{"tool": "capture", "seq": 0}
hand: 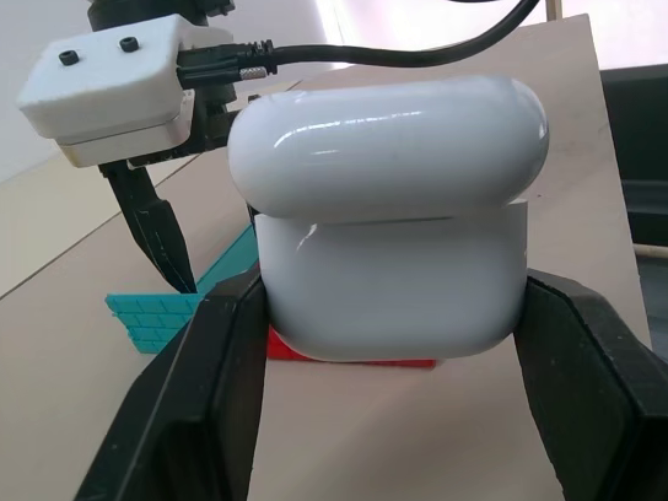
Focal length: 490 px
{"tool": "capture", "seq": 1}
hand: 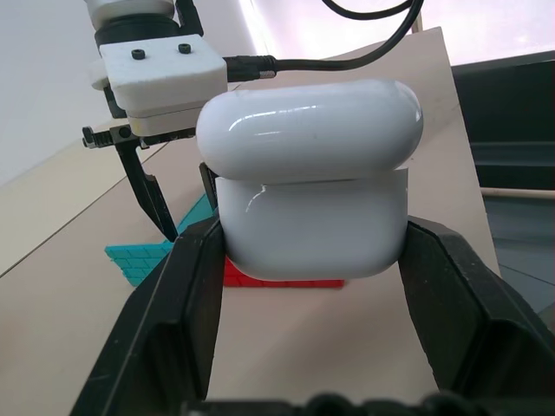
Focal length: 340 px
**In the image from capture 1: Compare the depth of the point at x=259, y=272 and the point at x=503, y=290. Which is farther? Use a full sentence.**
From the camera's viewpoint, the farther of the point at x=259, y=272 and the point at x=503, y=290 is the point at x=259, y=272.

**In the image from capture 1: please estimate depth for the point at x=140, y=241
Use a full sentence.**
The camera sees the point at x=140, y=241 at a depth of 26.7 centimetres.

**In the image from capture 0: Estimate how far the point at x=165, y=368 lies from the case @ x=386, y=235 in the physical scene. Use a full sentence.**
The straight-line distance between the case @ x=386, y=235 and the point at x=165, y=368 is 4.0 centimetres.

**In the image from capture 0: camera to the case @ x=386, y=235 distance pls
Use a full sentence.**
The range from the camera to the case @ x=386, y=235 is 8.2 centimetres.

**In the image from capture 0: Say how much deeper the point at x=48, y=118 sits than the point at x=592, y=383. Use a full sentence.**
The depth gap between the point at x=592, y=383 and the farther point at x=48, y=118 is 7.4 centimetres.

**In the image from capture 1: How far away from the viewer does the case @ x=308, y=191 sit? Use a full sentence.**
The picture puts the case @ x=308, y=191 at a depth of 8.2 centimetres.

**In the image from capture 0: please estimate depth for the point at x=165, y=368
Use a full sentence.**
The point at x=165, y=368 appears at a camera distance of 6.6 centimetres.

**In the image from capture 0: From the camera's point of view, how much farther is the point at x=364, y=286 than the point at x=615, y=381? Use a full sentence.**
The range offset of the point at x=364, y=286 beyond the point at x=615, y=381 is 2.4 centimetres.

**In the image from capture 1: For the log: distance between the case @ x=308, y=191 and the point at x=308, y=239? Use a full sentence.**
A straight line from the case @ x=308, y=191 to the point at x=308, y=239 would be 1.2 centimetres long.

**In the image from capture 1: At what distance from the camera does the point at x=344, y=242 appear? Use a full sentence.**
The distance from the camera to the point at x=344, y=242 is 8.4 centimetres.

